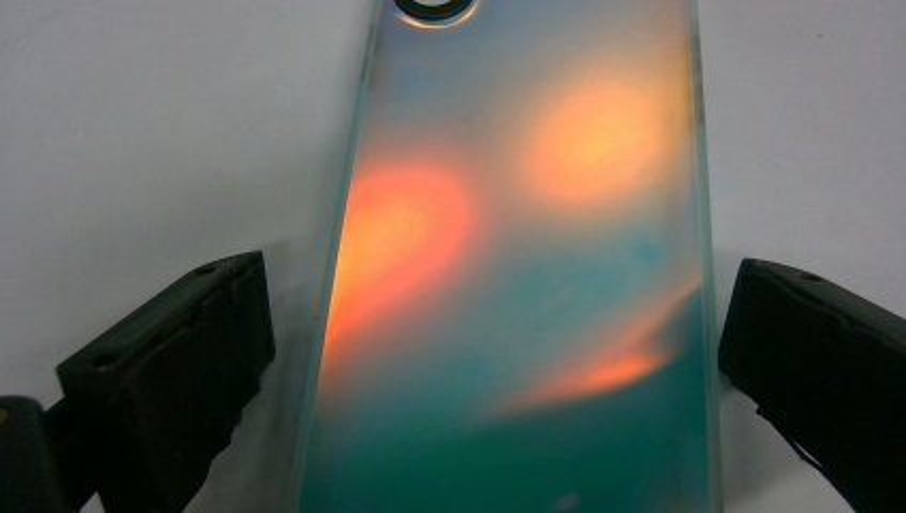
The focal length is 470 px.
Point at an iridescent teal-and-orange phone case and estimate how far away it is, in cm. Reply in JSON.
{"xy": [513, 281], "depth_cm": 8.6}
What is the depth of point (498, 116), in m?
0.11
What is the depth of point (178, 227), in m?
0.10
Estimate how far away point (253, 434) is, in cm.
8.4
